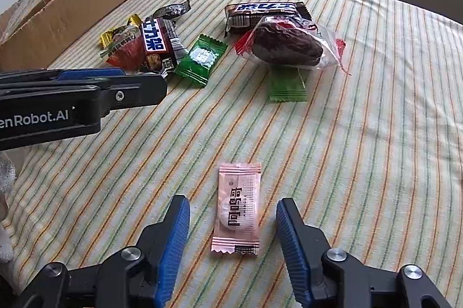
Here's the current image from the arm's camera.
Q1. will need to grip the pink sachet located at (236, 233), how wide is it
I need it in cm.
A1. About 2 centimetres across.

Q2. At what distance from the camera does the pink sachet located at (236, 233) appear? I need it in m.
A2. About 0.12 metres.

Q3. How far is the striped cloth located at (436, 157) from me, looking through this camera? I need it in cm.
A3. I'd estimate 13 centimetres.

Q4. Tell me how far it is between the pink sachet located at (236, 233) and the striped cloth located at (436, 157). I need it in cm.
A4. That's roughly 13 centimetres.

